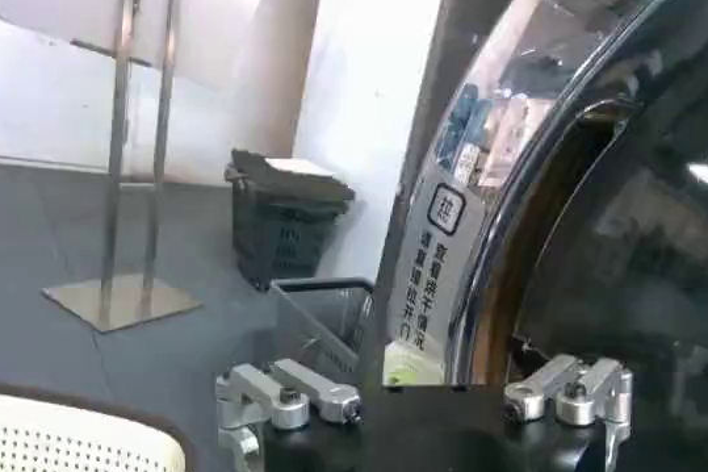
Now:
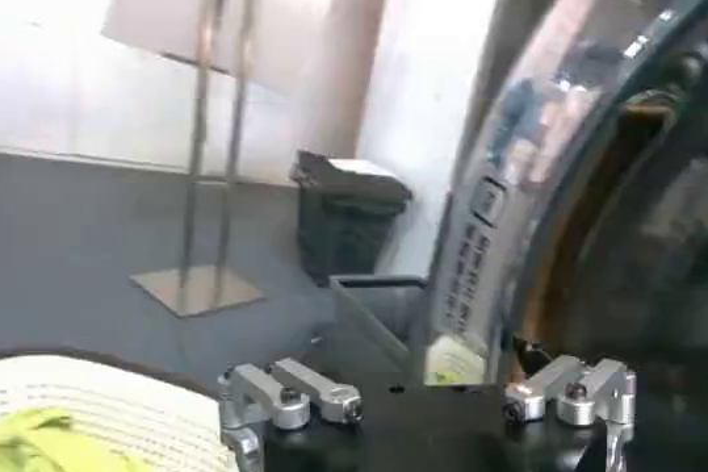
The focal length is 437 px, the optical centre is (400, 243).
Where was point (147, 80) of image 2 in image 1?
[56, 71]
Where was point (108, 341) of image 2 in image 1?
[14, 364]
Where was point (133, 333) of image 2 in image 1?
[46, 353]
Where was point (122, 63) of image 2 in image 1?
[24, 50]
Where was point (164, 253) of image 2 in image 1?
[82, 262]
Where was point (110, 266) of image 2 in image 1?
[16, 278]
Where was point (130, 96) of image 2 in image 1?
[36, 88]
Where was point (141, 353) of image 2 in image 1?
[56, 375]
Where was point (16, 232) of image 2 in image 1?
out of view
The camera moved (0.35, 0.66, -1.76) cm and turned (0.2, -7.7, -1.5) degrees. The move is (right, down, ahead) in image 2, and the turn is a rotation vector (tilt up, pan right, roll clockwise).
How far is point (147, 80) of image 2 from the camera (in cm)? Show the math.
Same point in image 1: (56, 71)
Lens distortion: small
Without the rotation = (56, 71) rotated by (-0.2, 7.7, 1.5) degrees = (147, 80)
Parallax in x = 147 - 147 = 0 px, too small to triangulate
Depth ≈ 260.6 cm
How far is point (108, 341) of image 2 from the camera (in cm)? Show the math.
Same point in image 1: (14, 364)
Lens distortion: small
Without the rotation = (14, 364) rotated by (-0.2, 7.7, 1.5) degrees = (105, 345)
Parallax in y = 345 - 341 = 4 px, too small to triangulate
Depth ≈ 100.6 cm
